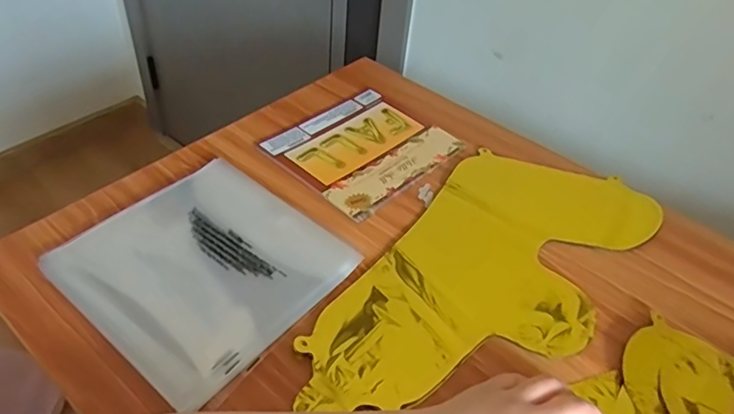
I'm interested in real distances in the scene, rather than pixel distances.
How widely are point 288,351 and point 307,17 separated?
1.411 meters

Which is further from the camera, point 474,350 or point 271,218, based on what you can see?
point 271,218

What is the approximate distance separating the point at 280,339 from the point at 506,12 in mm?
664

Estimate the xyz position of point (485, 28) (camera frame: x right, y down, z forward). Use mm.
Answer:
(194, -292, 915)

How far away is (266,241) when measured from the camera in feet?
1.770

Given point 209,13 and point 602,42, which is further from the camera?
point 209,13

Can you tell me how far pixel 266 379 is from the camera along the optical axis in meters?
0.438

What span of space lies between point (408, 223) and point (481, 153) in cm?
15.0

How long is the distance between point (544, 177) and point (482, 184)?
0.075m

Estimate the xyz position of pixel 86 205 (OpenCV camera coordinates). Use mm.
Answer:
(-283, -2, 565)

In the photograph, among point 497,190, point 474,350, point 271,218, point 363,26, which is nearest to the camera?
point 474,350

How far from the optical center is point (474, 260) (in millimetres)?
544

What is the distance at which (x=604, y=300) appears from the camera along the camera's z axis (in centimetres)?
51.7

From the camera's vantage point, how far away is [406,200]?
60.1 cm

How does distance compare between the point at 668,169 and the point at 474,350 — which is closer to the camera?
the point at 474,350

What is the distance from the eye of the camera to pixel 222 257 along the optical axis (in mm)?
526

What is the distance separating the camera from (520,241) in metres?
0.568

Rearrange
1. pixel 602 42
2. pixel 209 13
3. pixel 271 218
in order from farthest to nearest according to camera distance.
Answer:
pixel 209 13 > pixel 602 42 > pixel 271 218

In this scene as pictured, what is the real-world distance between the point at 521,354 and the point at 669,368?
0.124 meters

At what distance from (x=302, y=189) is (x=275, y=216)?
0.165 ft

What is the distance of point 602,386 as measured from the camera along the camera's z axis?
0.458 m

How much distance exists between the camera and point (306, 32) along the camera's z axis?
174.8 cm

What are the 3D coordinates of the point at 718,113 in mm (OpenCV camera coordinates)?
(530, -141, 842)
